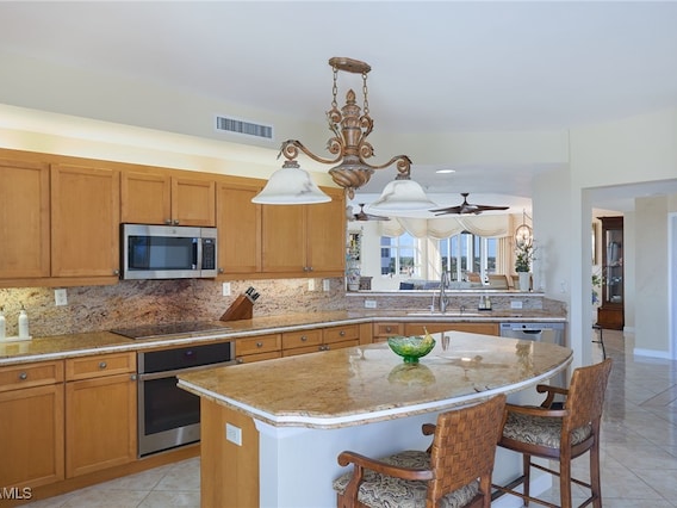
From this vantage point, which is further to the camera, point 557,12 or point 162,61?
point 162,61

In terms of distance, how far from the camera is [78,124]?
3.43m

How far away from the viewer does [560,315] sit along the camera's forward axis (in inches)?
194

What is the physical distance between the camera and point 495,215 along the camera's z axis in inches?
540

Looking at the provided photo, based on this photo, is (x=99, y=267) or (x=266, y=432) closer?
(x=266, y=432)

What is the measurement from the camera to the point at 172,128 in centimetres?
367

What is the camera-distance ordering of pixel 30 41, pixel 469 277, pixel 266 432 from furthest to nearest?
1. pixel 469 277
2. pixel 30 41
3. pixel 266 432

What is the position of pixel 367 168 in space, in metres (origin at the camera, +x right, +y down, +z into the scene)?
(0.14, -0.42, 2.52)

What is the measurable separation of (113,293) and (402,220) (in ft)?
34.4

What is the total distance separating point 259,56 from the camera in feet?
10.0

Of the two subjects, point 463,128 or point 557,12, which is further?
point 463,128

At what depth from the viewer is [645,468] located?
3588 mm

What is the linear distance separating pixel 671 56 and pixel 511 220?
10855mm

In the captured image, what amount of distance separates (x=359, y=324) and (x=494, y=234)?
9892mm

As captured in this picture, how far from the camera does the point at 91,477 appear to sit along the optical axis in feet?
10.8

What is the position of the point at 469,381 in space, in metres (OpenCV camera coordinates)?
(0.58, 0.56, 2.26)

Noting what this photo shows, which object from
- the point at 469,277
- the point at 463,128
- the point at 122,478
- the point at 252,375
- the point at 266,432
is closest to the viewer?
the point at 266,432

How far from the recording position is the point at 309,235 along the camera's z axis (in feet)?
16.1

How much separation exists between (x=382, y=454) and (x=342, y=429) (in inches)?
11.8

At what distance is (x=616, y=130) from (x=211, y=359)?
13.1 feet

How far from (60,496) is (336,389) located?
2.25 m

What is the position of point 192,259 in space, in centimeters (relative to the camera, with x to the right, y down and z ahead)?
(-117, 4, 403)

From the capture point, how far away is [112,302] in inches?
155
